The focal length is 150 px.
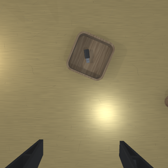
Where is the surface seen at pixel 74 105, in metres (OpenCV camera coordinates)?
(-0.026, 0.061, 0.419)

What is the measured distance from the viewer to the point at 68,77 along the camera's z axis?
0.408 m

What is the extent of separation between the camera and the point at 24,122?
0.422 meters

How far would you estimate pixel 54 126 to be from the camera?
16.77 inches

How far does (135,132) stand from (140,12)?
331mm

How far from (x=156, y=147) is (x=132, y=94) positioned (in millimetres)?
177

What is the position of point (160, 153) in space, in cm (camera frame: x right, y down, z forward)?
(22.7, 20.4, 44.4)

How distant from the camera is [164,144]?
440 millimetres

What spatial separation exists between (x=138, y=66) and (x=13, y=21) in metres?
0.354

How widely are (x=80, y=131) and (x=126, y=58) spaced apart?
0.795ft

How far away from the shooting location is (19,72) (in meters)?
0.404

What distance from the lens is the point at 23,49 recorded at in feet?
1.298

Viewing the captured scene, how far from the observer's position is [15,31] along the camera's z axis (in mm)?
389

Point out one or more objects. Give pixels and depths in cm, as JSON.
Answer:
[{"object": "plug", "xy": [87, 55], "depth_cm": 38.5}, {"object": "tray", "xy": [97, 54], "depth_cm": 39.9}]

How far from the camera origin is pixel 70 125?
426 mm
